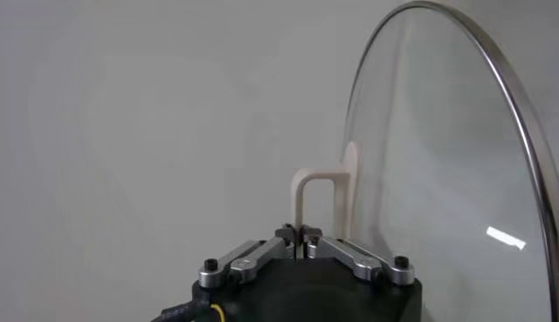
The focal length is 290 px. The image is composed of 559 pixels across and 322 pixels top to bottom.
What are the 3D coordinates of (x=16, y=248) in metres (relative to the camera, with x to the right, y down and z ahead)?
(-0.573, 0.181, 0.613)

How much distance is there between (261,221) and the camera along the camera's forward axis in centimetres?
62.9

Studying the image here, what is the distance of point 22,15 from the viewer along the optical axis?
0.492 m

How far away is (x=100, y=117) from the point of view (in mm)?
549

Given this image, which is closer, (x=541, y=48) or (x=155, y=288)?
(x=541, y=48)

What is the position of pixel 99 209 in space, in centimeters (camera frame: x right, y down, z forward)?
(-38.8, 9.7, 60.3)

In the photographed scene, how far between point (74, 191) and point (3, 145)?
0.487 feet

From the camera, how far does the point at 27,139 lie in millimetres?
551

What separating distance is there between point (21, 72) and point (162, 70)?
0.251 meters

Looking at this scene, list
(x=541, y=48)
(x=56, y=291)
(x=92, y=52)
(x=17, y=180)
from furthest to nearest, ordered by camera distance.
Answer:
(x=56, y=291) > (x=17, y=180) > (x=92, y=52) > (x=541, y=48)

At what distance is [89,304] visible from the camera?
26.46 inches

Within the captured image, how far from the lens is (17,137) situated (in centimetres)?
54.9

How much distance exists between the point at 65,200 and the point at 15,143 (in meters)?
0.141

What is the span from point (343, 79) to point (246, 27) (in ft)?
0.662

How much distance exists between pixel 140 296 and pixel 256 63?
593mm

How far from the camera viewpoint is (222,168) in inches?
23.32

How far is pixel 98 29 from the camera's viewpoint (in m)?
0.506

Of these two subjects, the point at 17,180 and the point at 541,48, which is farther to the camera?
the point at 17,180

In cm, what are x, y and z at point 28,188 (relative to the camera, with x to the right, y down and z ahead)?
(-51.8, 5.0, 57.9)

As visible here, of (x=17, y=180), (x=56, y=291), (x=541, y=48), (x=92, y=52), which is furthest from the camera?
(x=56, y=291)

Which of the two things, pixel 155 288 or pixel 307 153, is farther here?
pixel 155 288

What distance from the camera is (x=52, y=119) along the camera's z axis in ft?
1.785

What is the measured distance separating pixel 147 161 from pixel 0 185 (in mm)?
295
